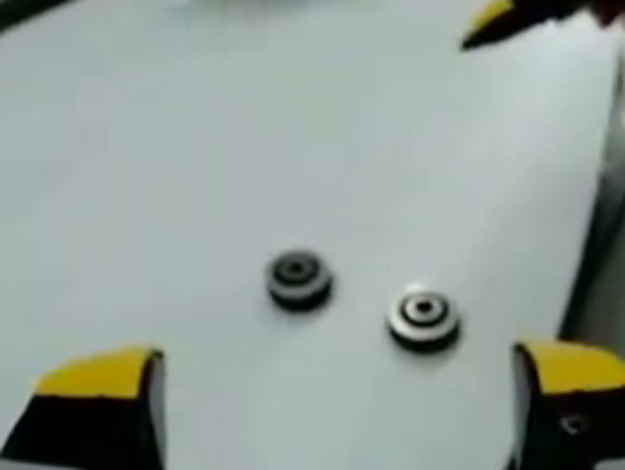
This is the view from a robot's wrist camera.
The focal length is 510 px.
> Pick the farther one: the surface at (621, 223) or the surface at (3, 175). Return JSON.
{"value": "surface at (3, 175)"}
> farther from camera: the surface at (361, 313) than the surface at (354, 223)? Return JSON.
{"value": false}
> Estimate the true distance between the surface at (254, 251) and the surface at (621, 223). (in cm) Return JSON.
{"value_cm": 28.9}
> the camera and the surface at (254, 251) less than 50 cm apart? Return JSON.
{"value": true}
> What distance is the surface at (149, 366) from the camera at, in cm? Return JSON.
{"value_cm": 10.4}
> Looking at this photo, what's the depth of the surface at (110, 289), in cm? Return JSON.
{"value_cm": 35.8}
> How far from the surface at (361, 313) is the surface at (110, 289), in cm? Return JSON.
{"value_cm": 18.3}
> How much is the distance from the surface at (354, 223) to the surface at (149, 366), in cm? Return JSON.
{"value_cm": 29.1}
